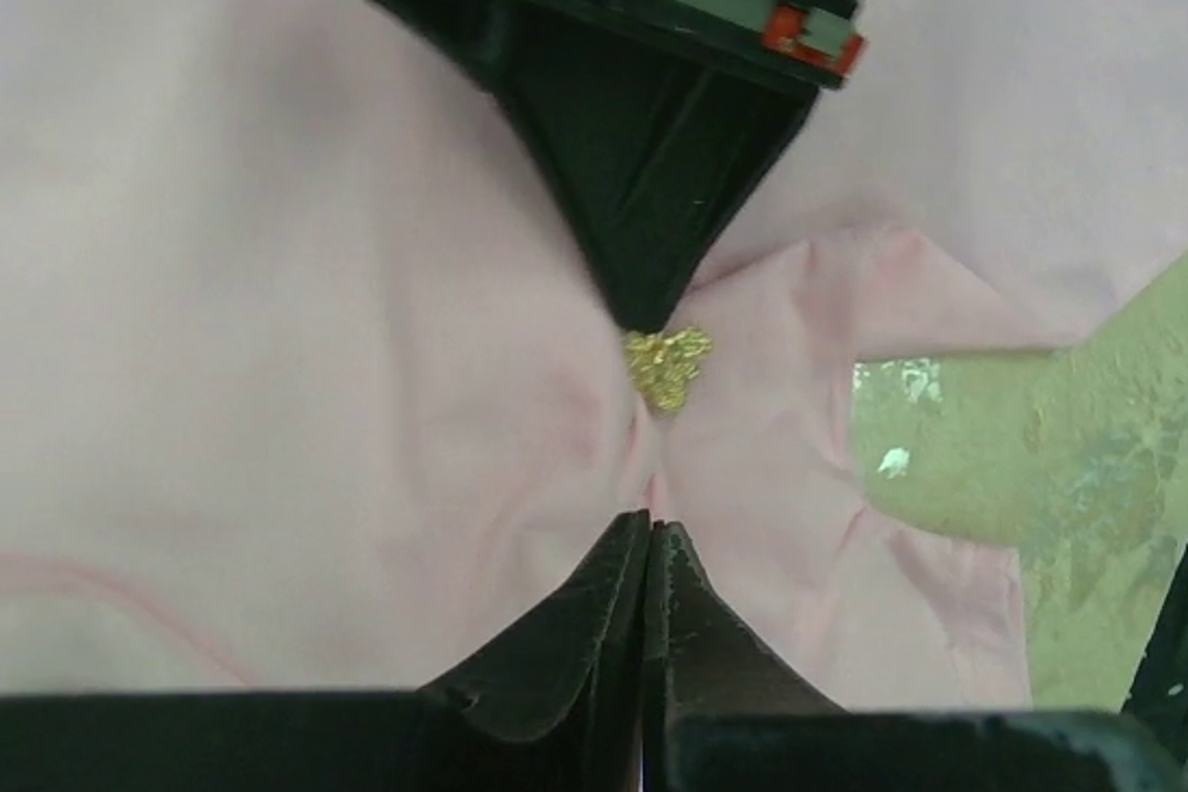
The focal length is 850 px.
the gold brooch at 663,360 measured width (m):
0.021
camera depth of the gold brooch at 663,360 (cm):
25.5
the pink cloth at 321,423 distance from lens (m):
0.240
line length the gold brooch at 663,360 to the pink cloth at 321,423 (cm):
10.0
